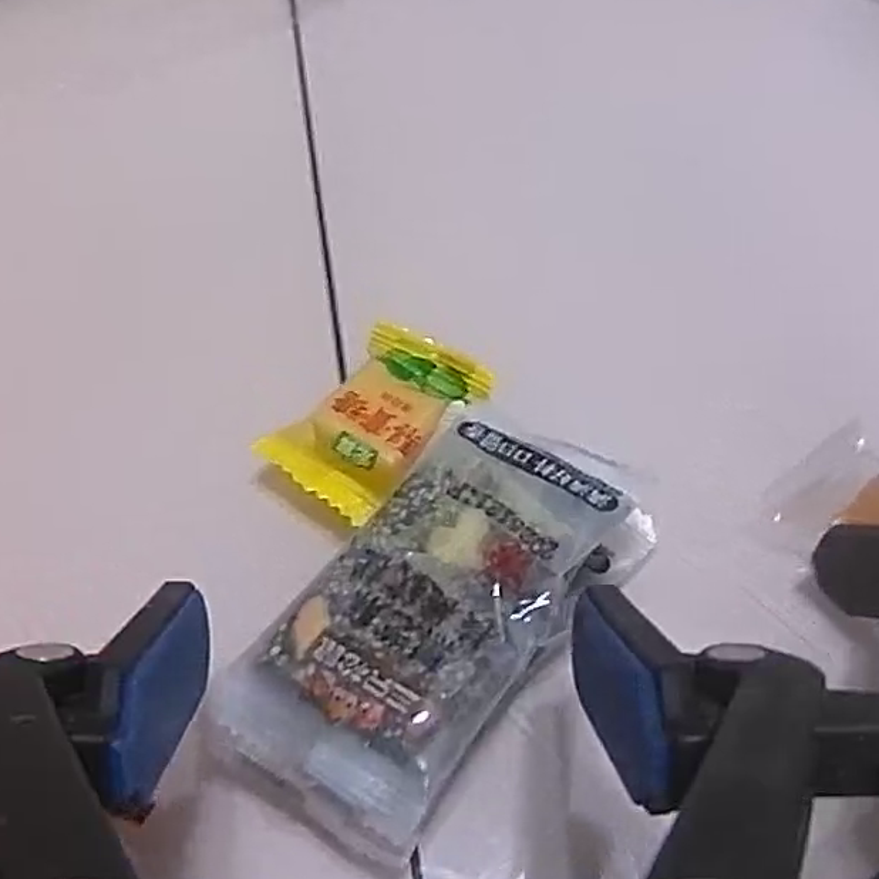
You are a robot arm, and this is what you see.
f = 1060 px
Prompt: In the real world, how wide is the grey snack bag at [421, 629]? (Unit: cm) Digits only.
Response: 3.9

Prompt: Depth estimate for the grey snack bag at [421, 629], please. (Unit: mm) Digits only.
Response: 172

